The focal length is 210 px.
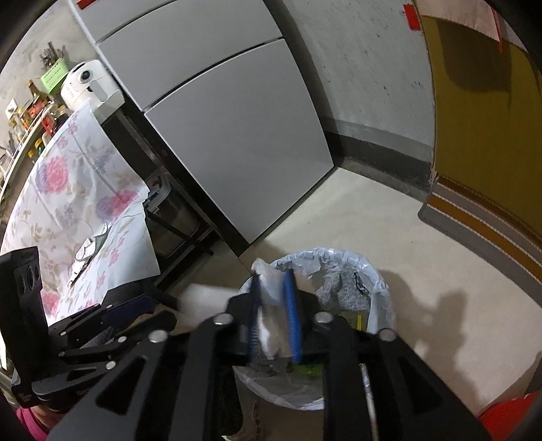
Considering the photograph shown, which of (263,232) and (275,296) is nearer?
(275,296)

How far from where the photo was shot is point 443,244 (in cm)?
48.3

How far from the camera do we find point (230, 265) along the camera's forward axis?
2.653ft

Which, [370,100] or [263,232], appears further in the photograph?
[263,232]

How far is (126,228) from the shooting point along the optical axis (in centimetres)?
31.2

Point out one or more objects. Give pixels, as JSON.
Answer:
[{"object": "striped mat", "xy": [481, 217]}]

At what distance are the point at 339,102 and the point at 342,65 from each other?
16.7 centimetres

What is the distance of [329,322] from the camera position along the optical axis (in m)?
0.076

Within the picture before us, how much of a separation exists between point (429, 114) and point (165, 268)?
1.135m

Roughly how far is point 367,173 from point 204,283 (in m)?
0.818

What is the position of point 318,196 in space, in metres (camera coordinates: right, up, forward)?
(0.196, 0.131, 0.830)

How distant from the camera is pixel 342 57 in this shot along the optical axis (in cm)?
47.6

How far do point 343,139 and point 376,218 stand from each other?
383 mm

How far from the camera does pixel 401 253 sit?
541 millimetres

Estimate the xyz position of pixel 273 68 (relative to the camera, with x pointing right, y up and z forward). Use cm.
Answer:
(1.0, 49.7, 50.7)

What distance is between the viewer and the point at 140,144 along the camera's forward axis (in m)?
0.535

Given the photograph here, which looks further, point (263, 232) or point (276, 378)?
point (263, 232)

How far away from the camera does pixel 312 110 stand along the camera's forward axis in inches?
26.21
